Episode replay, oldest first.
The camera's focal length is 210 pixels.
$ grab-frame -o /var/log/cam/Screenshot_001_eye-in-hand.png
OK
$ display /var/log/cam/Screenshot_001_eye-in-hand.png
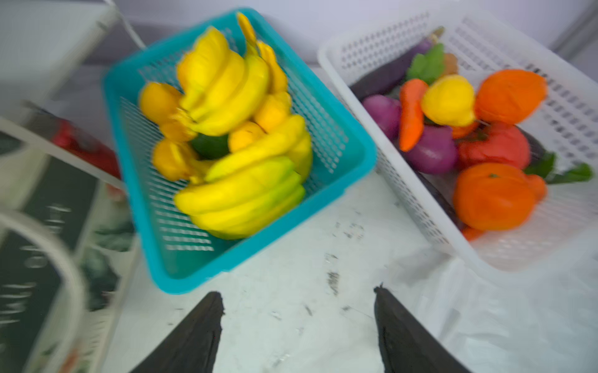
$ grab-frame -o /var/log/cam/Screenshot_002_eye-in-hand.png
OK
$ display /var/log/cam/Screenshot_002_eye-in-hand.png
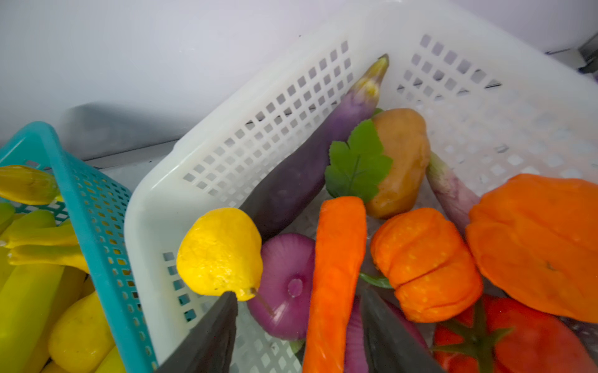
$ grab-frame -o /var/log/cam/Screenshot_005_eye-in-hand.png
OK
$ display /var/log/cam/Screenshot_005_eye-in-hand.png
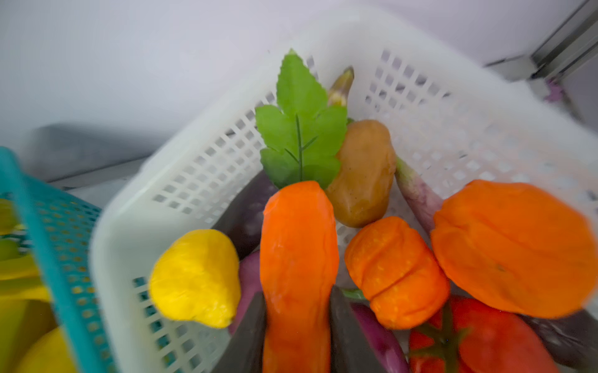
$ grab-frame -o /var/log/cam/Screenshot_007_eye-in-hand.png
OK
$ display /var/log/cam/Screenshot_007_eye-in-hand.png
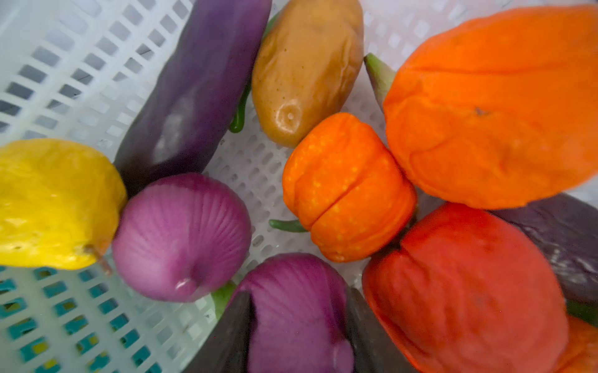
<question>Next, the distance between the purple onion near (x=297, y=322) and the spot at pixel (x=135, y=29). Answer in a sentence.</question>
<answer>Going straight from the purple onion near (x=297, y=322) to the spot at pixel (x=135, y=29) covers 16.5 centimeters.</answer>
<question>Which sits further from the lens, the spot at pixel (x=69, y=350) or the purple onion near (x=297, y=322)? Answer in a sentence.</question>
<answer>From the camera's viewpoint, the farther of the purple onion near (x=297, y=322) and the spot at pixel (x=69, y=350) is the spot at pixel (x=69, y=350).</answer>
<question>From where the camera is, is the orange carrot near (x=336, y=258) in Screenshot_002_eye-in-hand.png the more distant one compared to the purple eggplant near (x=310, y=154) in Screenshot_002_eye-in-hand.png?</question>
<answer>no</answer>
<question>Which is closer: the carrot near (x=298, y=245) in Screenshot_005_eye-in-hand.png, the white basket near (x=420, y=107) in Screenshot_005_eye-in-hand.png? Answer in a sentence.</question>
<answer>Comparing the carrot near (x=298, y=245) in Screenshot_005_eye-in-hand.png with the white basket near (x=420, y=107) in Screenshot_005_eye-in-hand.png, the nearer to the camera is the carrot.</answer>
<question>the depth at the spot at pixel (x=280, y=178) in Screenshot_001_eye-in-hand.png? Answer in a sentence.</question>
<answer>The scene depth at the spot at pixel (x=280, y=178) in Screenshot_001_eye-in-hand.png is 24.3 centimeters.</answer>
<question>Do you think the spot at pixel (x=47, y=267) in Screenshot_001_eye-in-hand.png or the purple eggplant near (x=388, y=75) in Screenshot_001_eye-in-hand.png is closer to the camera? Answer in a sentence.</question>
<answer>In the comparison between the spot at pixel (x=47, y=267) in Screenshot_001_eye-in-hand.png and the purple eggplant near (x=388, y=75) in Screenshot_001_eye-in-hand.png, the closer to the camera is the spot at pixel (x=47, y=267) in Screenshot_001_eye-in-hand.png.</answer>
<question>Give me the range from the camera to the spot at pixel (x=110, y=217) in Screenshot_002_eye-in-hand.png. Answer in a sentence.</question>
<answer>The scene depth at the spot at pixel (x=110, y=217) in Screenshot_002_eye-in-hand.png is 18.9 centimeters.</answer>
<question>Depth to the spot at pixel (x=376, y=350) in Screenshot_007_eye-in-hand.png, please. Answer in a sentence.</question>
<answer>The z-distance from the camera to the spot at pixel (x=376, y=350) in Screenshot_007_eye-in-hand.png is 6.2 centimeters.</answer>
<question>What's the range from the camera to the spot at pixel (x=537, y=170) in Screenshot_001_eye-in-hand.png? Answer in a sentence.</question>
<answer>The estimated depth of the spot at pixel (x=537, y=170) in Screenshot_001_eye-in-hand.png from the camera is 28.1 centimeters.</answer>
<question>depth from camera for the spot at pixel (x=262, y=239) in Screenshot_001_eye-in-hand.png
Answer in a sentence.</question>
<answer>The spot at pixel (x=262, y=239) in Screenshot_001_eye-in-hand.png appears at a camera distance of 20.4 centimeters.</answer>
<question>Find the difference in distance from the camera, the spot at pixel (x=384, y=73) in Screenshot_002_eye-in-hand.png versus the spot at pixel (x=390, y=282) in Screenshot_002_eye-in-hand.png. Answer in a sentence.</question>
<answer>Along the optical axis, the spot at pixel (x=384, y=73) in Screenshot_002_eye-in-hand.png is offset behind the spot at pixel (x=390, y=282) in Screenshot_002_eye-in-hand.png by 3.3 centimeters.</answer>
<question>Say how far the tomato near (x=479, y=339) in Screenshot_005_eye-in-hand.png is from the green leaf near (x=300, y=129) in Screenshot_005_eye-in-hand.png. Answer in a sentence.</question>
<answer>The estimated distance from the green leaf near (x=300, y=129) in Screenshot_005_eye-in-hand.png to the tomato near (x=479, y=339) in Screenshot_005_eye-in-hand.png is 14.6 centimeters.</answer>
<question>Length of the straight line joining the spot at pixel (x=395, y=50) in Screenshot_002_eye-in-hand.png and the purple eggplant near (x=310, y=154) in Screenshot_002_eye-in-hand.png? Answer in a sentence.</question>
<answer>The spot at pixel (x=395, y=50) in Screenshot_002_eye-in-hand.png and the purple eggplant near (x=310, y=154) in Screenshot_002_eye-in-hand.png are 10.3 centimeters apart.</answer>
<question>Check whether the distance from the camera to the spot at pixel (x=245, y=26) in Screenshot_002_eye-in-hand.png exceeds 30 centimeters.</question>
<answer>no</answer>
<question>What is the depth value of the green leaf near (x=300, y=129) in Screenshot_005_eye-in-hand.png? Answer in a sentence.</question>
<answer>From where the picture was taken, the green leaf near (x=300, y=129) in Screenshot_005_eye-in-hand.png is about 10.2 centimeters away.</answer>
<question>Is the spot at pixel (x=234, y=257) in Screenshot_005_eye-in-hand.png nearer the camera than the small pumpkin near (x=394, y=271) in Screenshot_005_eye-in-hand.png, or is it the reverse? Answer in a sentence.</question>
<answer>Between the spot at pixel (x=234, y=257) in Screenshot_005_eye-in-hand.png and the small pumpkin near (x=394, y=271) in Screenshot_005_eye-in-hand.png, the one more in the foreground is the small pumpkin near (x=394, y=271) in Screenshot_005_eye-in-hand.png.</answer>
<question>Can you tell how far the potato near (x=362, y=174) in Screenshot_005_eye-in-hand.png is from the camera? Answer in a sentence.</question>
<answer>The scene depth at the potato near (x=362, y=174) in Screenshot_005_eye-in-hand.png is 16.4 centimeters.</answer>
